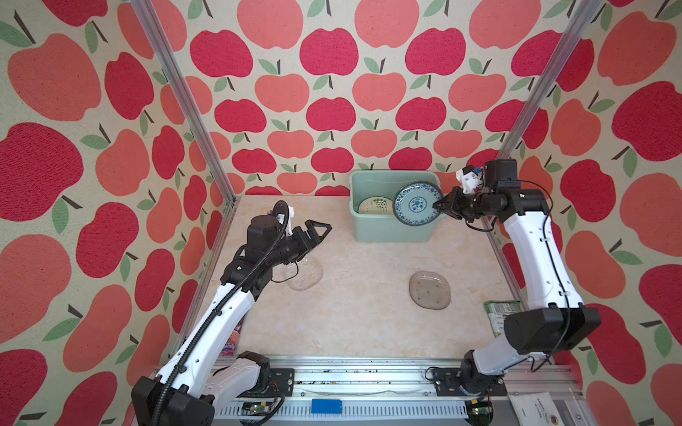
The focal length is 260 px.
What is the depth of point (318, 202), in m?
1.230
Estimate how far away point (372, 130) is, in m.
1.025
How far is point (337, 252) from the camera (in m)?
1.045
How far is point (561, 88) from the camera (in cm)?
81.1
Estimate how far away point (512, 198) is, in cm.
51.0
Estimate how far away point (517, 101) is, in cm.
91.7
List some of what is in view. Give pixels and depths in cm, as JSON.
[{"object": "grey glass plate", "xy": [428, 289], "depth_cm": 94.1}]
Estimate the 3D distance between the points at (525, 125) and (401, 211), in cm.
61.2
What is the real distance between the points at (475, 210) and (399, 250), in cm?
45.1
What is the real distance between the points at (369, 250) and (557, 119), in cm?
76.2
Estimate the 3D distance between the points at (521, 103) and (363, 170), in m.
0.620
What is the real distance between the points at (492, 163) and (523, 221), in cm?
16.8
